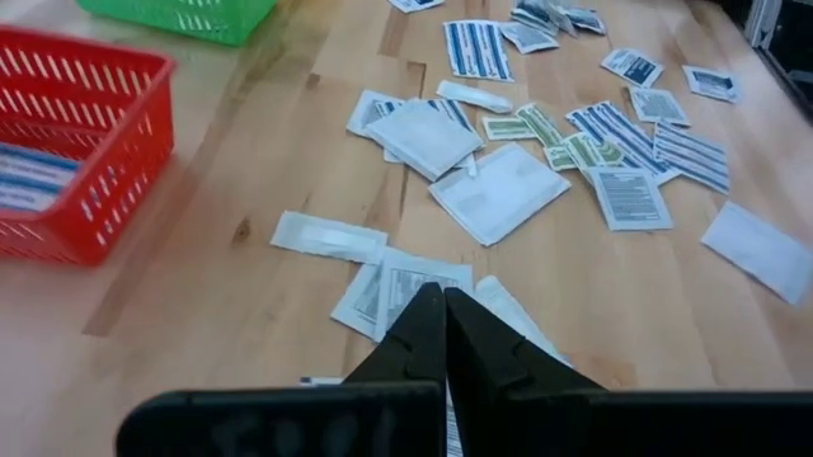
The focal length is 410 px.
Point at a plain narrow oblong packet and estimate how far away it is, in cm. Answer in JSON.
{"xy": [743, 239], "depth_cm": 27.4}
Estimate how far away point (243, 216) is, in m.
0.228
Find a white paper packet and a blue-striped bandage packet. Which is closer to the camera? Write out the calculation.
White paper packet: pixel (311, 235), depth ≈ 22.7 cm
Blue-striped bandage packet: pixel (695, 156), depth ≈ 32.0 cm
Depths: 22.7 < 32.0
Closer to the camera: white paper packet
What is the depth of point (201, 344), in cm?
18.4
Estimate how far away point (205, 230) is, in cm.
21.9
